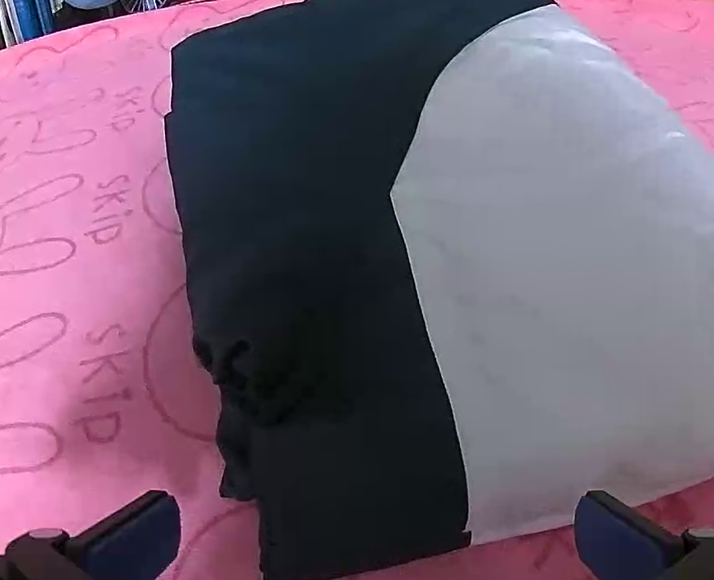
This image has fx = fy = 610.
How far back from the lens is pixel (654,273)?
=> approx. 19.2 centimetres
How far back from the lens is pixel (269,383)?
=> approx. 16.4 centimetres
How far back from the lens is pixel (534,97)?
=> approx. 24.3 centimetres
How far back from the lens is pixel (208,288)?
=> approx. 18.3 centimetres
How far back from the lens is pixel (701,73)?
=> approx. 38.9 centimetres
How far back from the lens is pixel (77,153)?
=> approx. 31.7 centimetres
